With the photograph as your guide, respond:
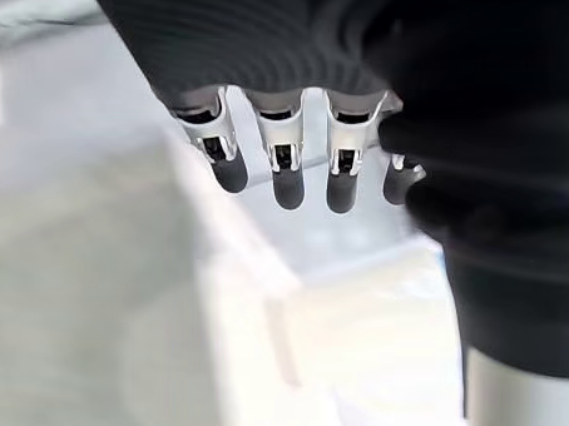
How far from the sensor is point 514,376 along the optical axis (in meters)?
0.062

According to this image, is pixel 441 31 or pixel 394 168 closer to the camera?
pixel 441 31

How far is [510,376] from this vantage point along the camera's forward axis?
6.3 centimetres

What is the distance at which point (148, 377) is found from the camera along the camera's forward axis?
17.6cm

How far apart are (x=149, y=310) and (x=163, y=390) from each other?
0.037 m

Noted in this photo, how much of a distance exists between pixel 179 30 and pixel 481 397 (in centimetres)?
9.0

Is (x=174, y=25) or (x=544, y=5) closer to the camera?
(x=544, y=5)

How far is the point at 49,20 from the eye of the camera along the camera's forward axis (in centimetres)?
79.6

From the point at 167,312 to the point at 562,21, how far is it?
17.9 centimetres

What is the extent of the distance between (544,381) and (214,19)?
0.083m

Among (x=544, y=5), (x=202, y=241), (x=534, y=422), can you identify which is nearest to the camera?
(x=544, y=5)

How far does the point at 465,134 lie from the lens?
5.3cm

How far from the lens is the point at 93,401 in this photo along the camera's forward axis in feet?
0.579

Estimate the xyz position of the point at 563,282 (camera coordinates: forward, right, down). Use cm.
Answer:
(5.1, 3.9, 1.0)

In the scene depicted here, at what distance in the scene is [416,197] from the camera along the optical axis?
0.069 metres

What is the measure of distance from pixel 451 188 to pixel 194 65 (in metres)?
0.057

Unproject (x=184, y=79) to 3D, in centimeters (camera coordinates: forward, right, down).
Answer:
(9.1, -2.1, -2.8)

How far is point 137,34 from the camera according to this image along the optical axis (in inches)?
3.19

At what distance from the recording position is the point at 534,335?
0.057 m

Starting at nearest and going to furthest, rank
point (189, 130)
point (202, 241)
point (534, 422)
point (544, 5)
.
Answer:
1. point (544, 5)
2. point (534, 422)
3. point (189, 130)
4. point (202, 241)

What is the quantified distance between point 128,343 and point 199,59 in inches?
5.68

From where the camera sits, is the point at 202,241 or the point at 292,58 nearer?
the point at 292,58

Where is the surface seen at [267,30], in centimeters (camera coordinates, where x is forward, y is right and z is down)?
(7.2, -0.3, -3.0)
